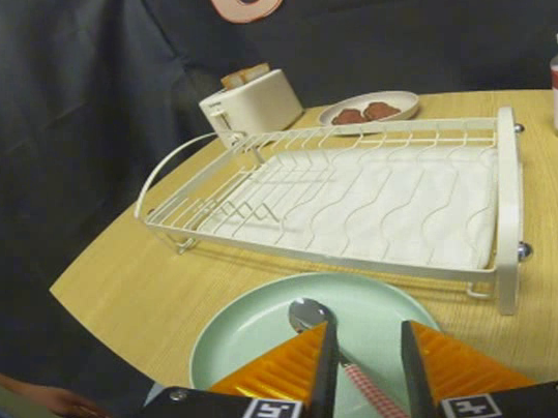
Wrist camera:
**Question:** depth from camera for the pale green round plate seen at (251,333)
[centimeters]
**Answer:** 30.3

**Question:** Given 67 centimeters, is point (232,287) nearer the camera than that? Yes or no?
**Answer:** Yes

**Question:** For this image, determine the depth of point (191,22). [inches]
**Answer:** 34.0

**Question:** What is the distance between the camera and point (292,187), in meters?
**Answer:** 0.501

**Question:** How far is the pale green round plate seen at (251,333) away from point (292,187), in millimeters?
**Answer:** 266

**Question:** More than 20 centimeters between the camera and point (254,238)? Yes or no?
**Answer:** Yes

